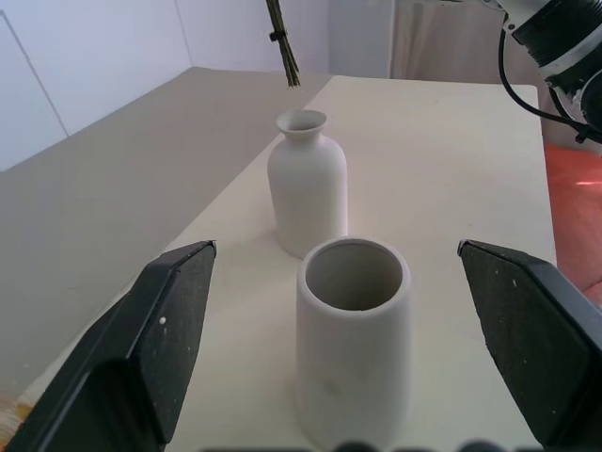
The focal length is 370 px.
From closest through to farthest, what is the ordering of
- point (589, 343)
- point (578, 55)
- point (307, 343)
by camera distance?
1. point (589, 343)
2. point (307, 343)
3. point (578, 55)

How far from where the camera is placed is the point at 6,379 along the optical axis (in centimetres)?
30.7

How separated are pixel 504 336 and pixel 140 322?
7.6 centimetres

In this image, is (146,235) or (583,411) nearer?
(583,411)

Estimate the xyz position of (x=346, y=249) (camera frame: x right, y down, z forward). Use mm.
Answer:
(25, 11, 208)

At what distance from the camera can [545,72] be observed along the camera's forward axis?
318mm

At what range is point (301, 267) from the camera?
19.1 cm

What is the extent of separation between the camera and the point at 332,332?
0.574ft

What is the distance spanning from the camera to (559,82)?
1.025ft

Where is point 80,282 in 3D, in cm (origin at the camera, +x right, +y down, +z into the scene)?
(-23.0, 5.5, 38.2)

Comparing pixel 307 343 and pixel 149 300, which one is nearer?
pixel 149 300

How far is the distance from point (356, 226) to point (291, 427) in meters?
0.227

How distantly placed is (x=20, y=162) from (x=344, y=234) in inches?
22.47

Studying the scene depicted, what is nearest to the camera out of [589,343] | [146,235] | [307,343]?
[589,343]

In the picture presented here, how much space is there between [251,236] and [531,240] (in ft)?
0.958

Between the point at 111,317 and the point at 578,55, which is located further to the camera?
the point at 578,55

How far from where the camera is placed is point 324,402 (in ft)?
0.684

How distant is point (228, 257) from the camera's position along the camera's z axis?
0.394m

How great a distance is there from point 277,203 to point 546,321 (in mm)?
296

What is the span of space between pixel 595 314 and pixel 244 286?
320 mm

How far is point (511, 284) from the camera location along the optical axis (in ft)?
0.256

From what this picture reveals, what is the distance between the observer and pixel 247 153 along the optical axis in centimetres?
56.5

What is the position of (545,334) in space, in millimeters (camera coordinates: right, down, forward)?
(45, 19, 67)
